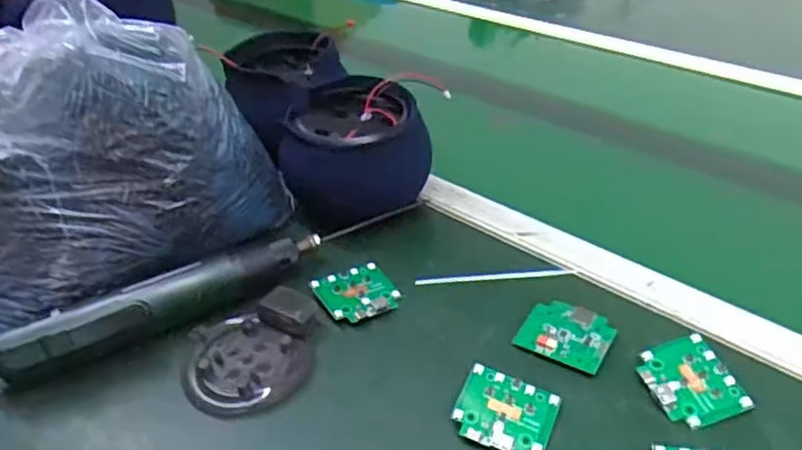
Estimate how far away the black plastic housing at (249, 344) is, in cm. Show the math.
Endpoints: (181, 387), (318, 309)
True span ≈ 11.2 cm
Span in the image = √((318 − 181)² + (387 − 309)²) = 158 px
Focal length ≈ 670 px
Distance from the camera = focal length × true span ÷ span in the image = 670 × 11.2 ÷ 158 = 47.5 cm
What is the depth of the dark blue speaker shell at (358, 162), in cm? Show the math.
Endpoints: (284, 178), (425, 122)
True span ≈ 13.9 cm
Span in the image = √((425 − 284)² + (178 − 122)²) = 152 px
Distance from the camera = focal length × true span ÷ span in the image = 670 × 13.9 ÷ 152 = 61.3 cm
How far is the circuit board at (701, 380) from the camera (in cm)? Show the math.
Endpoints: (661, 343), (718, 422)
True span ≈ 6.3 cm
Span in the image = √((718 − 661)² + (422 − 343)²) = 97 px
Distance from the camera = focal length × true span ÷ span in the image = 670 × 6.3 ÷ 97 = 43.5 cm
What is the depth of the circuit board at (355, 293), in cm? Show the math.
Endpoints: (321, 305), (392, 282)
True span ≈ 5.8 cm
Span in the image = √((392 − 321)² + (305 − 282)²) = 75 px
Distance from the camera = focal length × true span ÷ span in the image = 670 × 5.8 ÷ 75 = 51.8 cm
